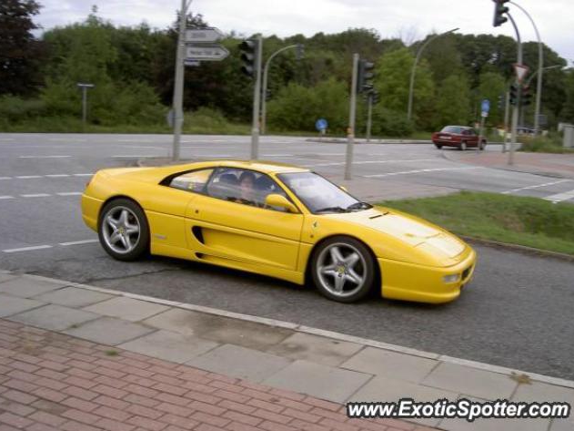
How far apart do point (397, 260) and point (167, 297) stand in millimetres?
2156

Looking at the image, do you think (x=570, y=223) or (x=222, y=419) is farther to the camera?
(x=570, y=223)

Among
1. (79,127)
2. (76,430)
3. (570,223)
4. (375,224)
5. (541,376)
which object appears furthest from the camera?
(79,127)

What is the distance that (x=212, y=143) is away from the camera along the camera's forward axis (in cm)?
3480

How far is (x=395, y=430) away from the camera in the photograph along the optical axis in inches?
148

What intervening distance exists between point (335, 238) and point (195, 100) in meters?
66.7

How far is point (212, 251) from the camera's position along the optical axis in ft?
22.9

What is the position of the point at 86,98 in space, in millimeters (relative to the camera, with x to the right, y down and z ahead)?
(-14327, -8335, 48752)

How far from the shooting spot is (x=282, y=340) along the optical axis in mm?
5168

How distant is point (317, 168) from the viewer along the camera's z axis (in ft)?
75.5

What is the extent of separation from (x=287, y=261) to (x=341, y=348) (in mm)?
1708

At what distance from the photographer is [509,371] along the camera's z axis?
4722 millimetres

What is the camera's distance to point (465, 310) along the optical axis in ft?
21.0

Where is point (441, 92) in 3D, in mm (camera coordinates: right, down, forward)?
(15969, -12682, 70408)

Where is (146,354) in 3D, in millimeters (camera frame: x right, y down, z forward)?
(-982, 969, 4744)

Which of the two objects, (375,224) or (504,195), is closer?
(375,224)

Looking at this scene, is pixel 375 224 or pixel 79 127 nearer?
pixel 375 224

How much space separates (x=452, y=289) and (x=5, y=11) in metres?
53.2

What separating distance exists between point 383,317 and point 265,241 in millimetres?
1416

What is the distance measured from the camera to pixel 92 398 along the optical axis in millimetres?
3986

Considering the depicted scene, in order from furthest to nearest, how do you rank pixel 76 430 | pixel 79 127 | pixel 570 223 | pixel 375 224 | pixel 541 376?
pixel 79 127 > pixel 570 223 > pixel 375 224 > pixel 541 376 > pixel 76 430

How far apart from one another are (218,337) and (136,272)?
7.58ft

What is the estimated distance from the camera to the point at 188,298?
6385 millimetres
